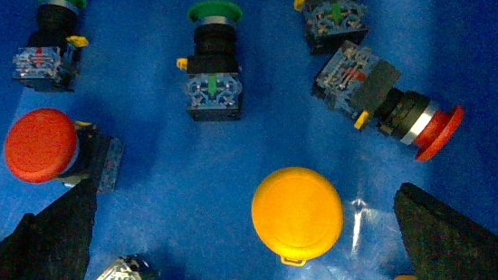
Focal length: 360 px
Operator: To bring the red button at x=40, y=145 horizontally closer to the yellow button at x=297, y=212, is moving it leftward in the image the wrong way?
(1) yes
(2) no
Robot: (1)
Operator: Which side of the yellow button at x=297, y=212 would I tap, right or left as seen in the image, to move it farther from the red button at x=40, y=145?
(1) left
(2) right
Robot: (1)
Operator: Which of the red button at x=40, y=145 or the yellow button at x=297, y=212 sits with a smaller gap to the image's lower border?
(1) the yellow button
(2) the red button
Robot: (1)
